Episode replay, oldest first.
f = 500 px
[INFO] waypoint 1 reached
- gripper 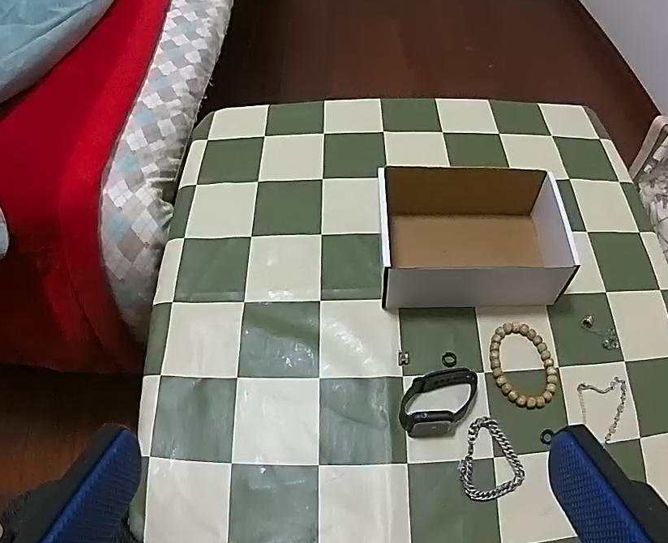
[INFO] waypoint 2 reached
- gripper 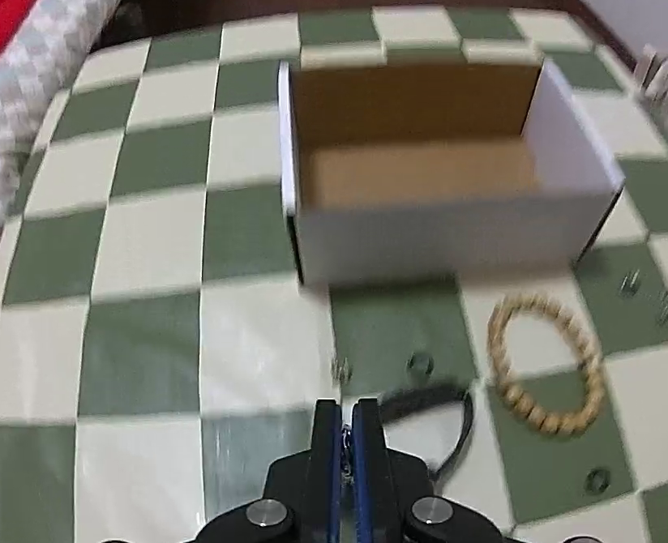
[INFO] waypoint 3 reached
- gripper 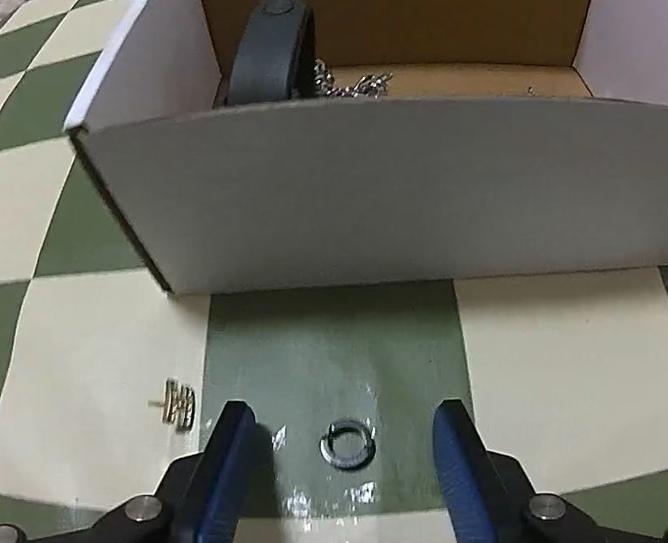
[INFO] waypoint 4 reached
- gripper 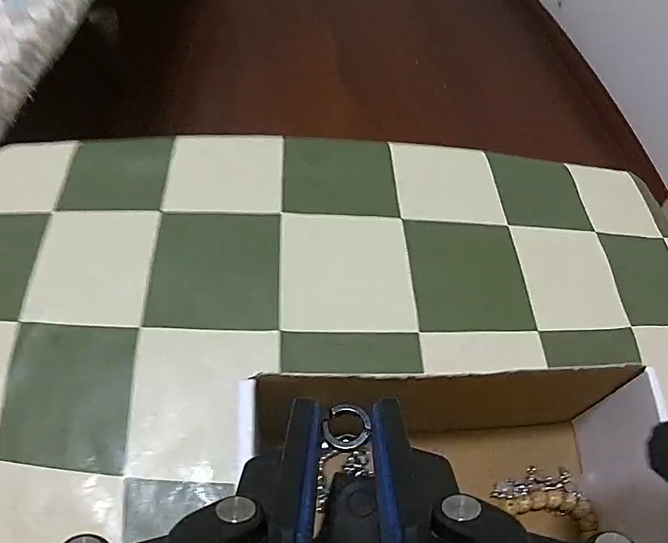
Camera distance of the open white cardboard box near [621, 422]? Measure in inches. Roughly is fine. About 8 inches.
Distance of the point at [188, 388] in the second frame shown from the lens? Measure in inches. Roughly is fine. About 10 inches.
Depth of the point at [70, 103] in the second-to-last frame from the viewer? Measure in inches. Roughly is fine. About 9 inches.
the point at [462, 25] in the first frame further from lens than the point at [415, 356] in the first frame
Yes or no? Yes.
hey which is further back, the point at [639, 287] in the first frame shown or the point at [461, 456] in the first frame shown The point at [639, 287] in the first frame shown.
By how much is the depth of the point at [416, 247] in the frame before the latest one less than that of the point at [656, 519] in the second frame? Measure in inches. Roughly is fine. 3 inches.
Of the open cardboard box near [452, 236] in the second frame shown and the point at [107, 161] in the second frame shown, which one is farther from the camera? The point at [107, 161] in the second frame shown.
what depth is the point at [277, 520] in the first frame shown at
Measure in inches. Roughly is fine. About 15 inches.
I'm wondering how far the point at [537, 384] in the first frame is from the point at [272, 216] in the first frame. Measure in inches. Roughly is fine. About 13 inches.
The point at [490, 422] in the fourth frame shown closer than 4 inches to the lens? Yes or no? No.
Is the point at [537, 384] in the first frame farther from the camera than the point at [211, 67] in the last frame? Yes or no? No.
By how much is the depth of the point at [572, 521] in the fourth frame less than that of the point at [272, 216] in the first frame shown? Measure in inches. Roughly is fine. 13 inches.
